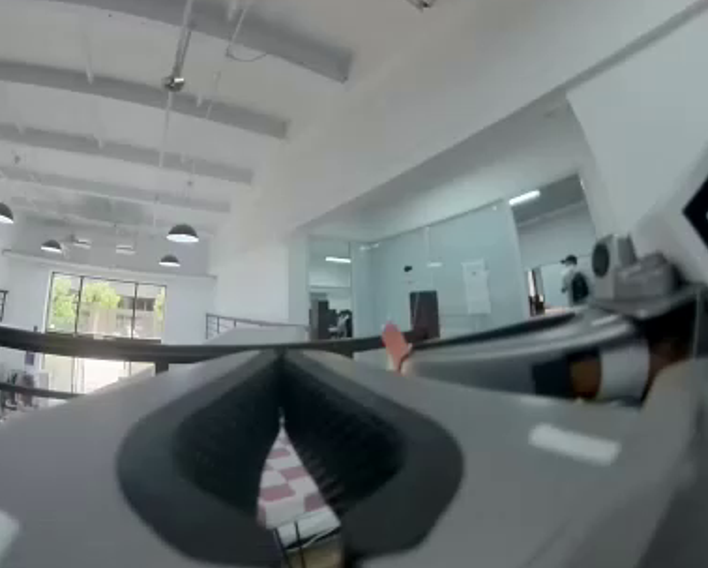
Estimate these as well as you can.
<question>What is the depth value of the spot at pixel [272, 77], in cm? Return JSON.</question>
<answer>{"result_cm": 254.3}</answer>
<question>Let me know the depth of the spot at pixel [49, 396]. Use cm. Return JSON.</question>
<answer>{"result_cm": 67.6}</answer>
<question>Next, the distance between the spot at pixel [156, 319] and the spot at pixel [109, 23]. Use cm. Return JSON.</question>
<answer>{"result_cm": 521.1}</answer>
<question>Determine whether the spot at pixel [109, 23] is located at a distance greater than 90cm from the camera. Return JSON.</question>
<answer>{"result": true}</answer>
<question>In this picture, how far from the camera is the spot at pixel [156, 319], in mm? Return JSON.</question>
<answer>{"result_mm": 4885}</answer>
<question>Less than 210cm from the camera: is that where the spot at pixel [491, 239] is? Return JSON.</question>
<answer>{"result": false}</answer>
